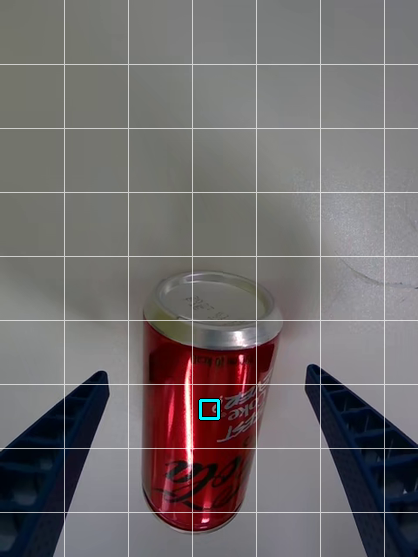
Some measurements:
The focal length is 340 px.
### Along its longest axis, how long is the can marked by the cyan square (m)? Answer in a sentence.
I make the can marked by the cyan square about 0.111 meters.

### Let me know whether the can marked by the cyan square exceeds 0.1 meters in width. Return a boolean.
False

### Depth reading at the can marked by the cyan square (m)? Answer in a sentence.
The camera is 0.114 meters from the can marked by the cyan square.

